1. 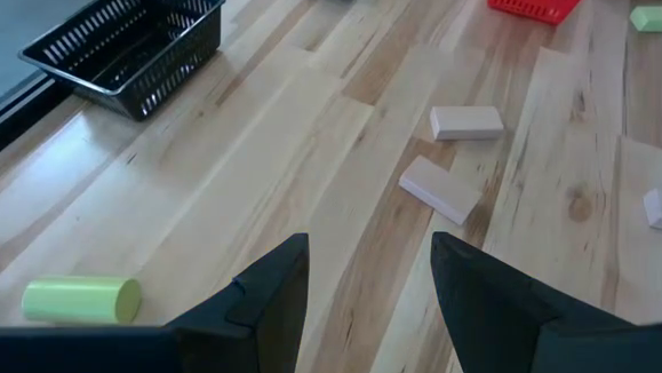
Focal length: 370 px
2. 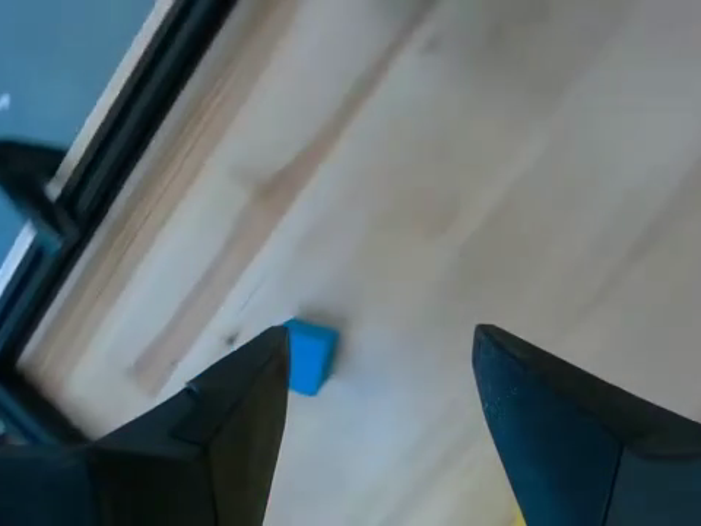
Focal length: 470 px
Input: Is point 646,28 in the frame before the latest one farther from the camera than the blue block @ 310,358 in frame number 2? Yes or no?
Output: Yes
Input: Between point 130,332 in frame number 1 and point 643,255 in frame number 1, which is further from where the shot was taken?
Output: Point 643,255 in frame number 1
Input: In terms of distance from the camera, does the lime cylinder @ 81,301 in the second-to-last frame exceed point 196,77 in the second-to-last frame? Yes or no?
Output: No
